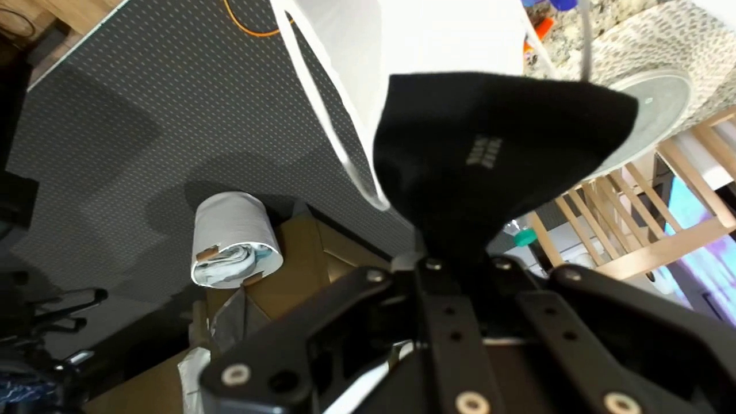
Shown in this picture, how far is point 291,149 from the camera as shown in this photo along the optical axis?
5.560ft

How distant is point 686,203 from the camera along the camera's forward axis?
5.010ft

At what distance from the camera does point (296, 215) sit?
2013mm

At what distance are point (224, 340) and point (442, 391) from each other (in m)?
1.975

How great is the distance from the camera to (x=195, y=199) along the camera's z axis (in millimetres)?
1804

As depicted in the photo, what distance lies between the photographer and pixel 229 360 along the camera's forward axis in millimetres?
88

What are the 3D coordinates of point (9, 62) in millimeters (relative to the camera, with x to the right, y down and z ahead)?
(-1055, -424, 1234)

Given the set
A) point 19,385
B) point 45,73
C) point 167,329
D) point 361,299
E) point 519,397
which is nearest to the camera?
point 519,397

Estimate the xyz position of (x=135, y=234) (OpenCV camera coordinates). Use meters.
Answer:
(-1.059, 0.119, 1.899)

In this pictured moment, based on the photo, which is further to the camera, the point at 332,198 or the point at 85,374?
the point at 85,374

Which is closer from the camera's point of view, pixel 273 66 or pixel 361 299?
pixel 361 299

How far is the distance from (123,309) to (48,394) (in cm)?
50.6

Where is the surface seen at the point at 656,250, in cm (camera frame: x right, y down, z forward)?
(77.0, 11.6, 113.8)

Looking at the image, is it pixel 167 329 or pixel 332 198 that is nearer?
pixel 332 198

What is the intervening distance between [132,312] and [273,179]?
51.85 inches

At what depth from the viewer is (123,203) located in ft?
5.688

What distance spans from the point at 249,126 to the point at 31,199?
76.8 cm

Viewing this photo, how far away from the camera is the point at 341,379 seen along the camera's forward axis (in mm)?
110

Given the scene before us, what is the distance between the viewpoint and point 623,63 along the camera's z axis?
57.1 centimetres

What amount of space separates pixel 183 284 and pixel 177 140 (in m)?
1.055

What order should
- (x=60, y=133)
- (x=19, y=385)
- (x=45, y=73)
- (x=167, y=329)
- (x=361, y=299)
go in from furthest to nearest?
1. (x=167, y=329)
2. (x=19, y=385)
3. (x=60, y=133)
4. (x=45, y=73)
5. (x=361, y=299)

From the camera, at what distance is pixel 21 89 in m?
1.223

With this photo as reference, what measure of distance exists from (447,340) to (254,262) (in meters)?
1.841
